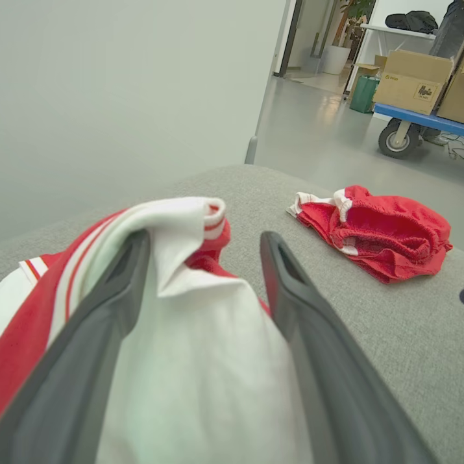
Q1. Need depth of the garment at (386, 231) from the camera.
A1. 33.9 cm.

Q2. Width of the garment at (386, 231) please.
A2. 8.2 cm.

